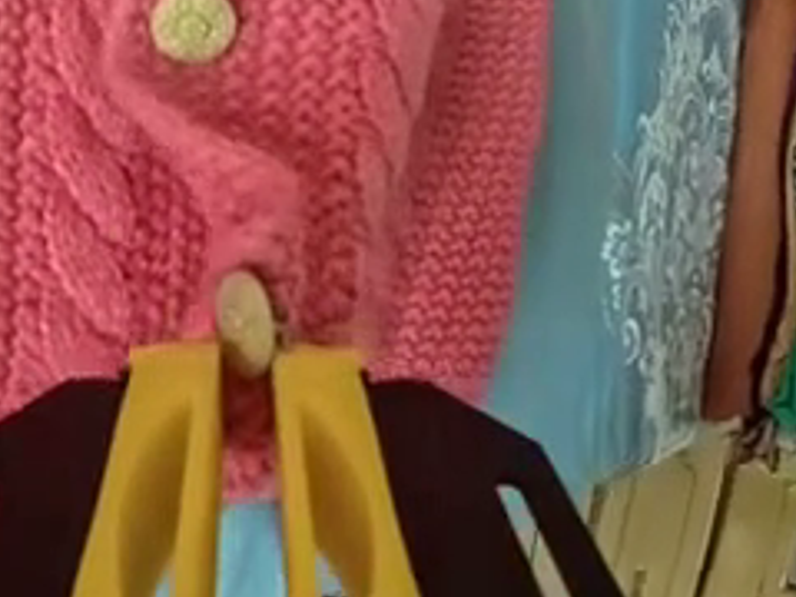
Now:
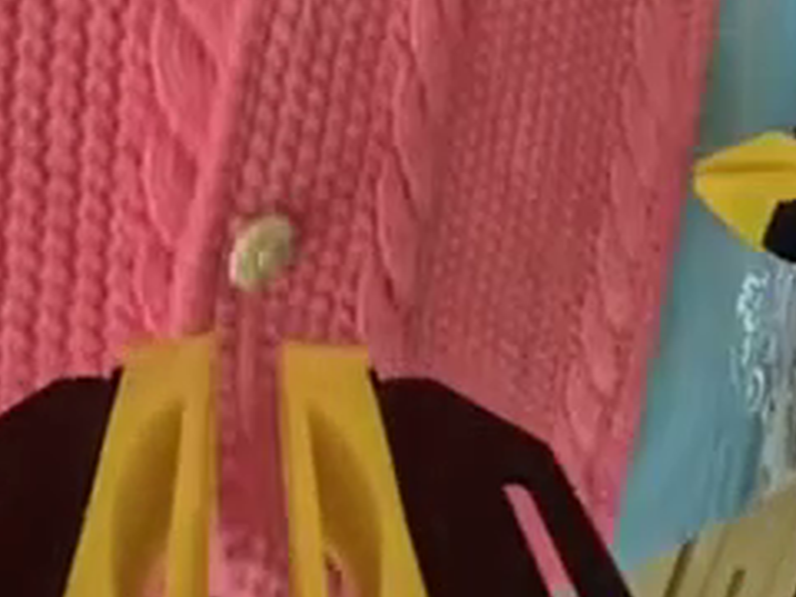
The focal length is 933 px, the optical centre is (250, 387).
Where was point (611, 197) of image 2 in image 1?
[473, 116]
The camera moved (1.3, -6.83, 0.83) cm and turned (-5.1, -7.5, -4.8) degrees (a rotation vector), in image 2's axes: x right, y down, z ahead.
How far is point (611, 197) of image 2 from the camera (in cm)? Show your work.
Same point in image 1: (473, 116)
Lens distortion: too large to triangulate
Depth: about 37.4 cm
